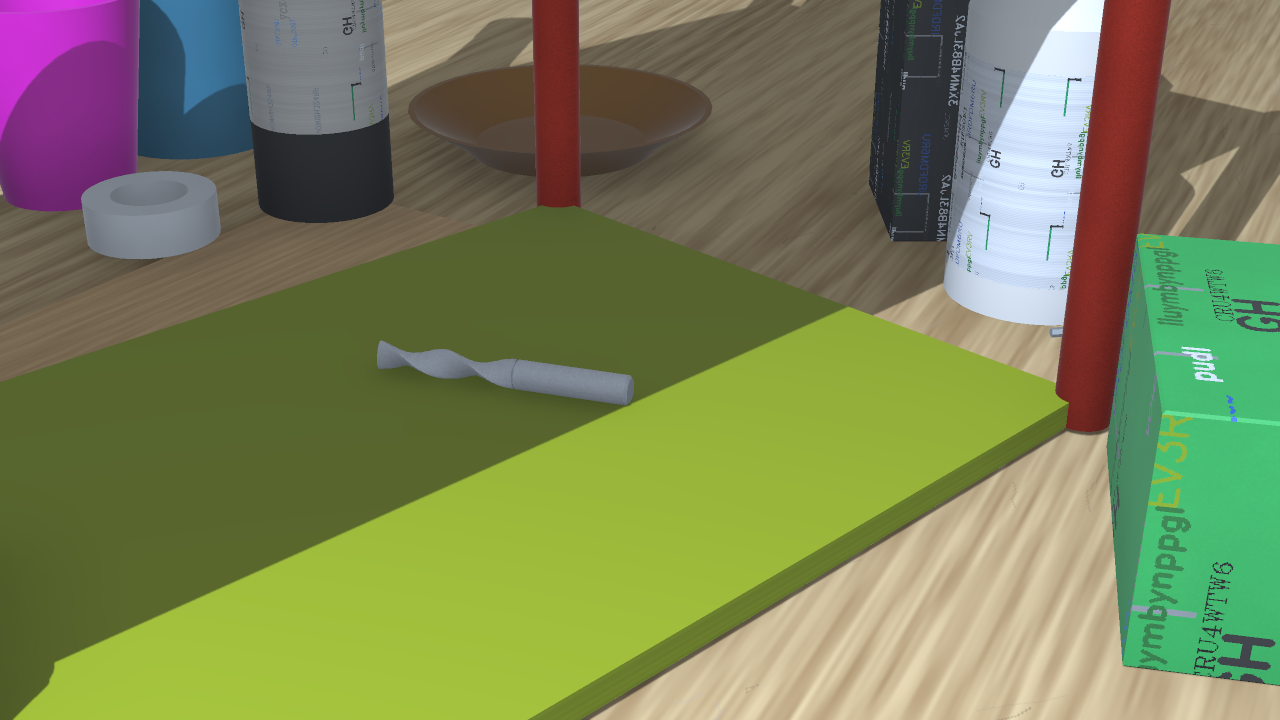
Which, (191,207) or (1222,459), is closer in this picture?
(1222,459)

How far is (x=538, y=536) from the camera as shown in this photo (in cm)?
47.5

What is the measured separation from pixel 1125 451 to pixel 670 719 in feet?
0.533

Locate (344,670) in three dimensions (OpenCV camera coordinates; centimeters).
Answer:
(-7.4, 7.8, 41.7)

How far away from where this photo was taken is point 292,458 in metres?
0.515

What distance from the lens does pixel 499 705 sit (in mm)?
405

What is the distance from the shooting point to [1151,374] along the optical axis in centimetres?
43.9

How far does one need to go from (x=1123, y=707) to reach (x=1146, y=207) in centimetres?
38.0

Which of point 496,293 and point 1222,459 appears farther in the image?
point 496,293

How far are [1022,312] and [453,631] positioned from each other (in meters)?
0.295

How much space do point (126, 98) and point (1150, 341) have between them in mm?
479

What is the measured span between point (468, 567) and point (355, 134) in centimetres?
30.5

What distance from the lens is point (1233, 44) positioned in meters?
1.009

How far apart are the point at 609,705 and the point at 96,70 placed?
427 mm

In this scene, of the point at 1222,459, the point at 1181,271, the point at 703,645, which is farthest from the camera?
the point at 1181,271

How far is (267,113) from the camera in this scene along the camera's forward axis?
70.8 centimetres

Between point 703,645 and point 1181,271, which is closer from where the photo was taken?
point 703,645

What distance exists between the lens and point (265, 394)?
0.555m

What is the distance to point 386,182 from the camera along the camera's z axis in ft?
2.421

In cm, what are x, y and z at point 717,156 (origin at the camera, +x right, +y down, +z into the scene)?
(3.8, -9.9, 81.5)

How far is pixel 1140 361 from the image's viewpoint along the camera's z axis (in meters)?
0.469

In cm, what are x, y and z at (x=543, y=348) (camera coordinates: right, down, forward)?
(-3.4, -0.4, 58.8)

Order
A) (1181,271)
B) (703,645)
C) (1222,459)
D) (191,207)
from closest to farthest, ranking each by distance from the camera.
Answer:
(1222,459)
(703,645)
(1181,271)
(191,207)
